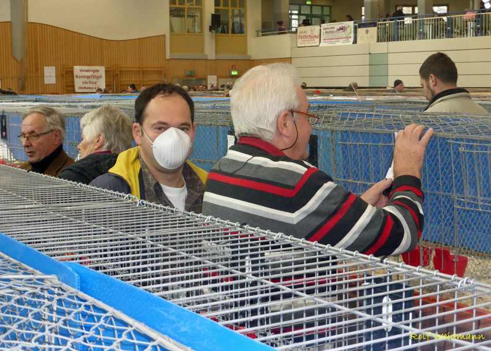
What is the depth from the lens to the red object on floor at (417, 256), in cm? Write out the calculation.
Opposite edges: (401, 256), (430, 256)
Real size parallel to the image plane ≈ 19.3 cm
Apparent size = 430 − 401 = 29 px
Focal length ≈ 560 px
Distance from the camera = focal length × real size / apparent size = 560 × 19.3 / 29 = 372.7 cm
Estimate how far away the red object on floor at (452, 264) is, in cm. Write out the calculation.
Opposite edges: (433, 258), (466, 265)
Real size parallel to the image plane ≈ 22.4 cm
Apparent size = √((466 − 433)² + (265 − 258)²) = 34 px
Distance from the camera = focal length × real size / apparent size = 560 × 22.4 / 34 = 368.9 cm
